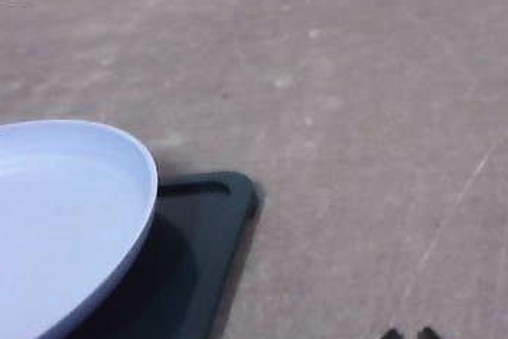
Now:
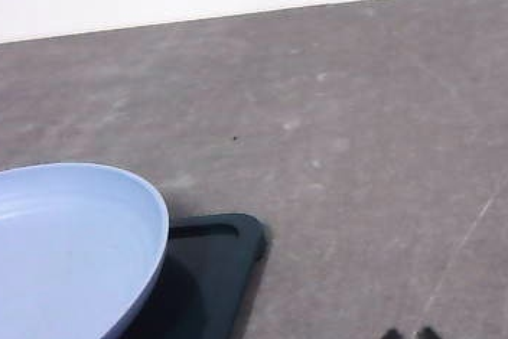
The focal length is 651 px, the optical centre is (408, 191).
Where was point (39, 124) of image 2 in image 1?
[26, 83]
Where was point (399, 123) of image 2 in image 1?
[393, 80]
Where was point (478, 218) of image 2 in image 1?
[473, 176]
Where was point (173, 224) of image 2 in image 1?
[162, 182]
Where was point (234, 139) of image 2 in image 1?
[224, 97]
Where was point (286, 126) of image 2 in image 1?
[278, 83]
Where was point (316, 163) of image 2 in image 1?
[309, 121]
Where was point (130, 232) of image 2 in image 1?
[119, 191]
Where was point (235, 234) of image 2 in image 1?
[226, 192]
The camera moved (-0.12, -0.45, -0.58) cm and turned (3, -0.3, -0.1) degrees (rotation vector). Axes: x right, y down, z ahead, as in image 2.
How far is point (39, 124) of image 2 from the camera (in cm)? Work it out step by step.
Same point in image 1: (26, 83)
Lens distortion: small
With the camera's turn undone = (26, 83) rotated by (-3, 0.3, 0.1) degrees = (33, 117)
Shift in y = 117 − 124 = -7 px, too small to triangulate
Depth ≈ 51.3 cm
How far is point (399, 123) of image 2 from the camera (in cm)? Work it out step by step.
Same point in image 1: (393, 80)
Lens distortion: small
With the camera's turn undone = (393, 80) rotated by (-3, 0.3, 0.1) degrees = (397, 115)
Shift in y = 115 − 123 = -8 px, too small to triangulate
Depth ≈ 44.9 cm
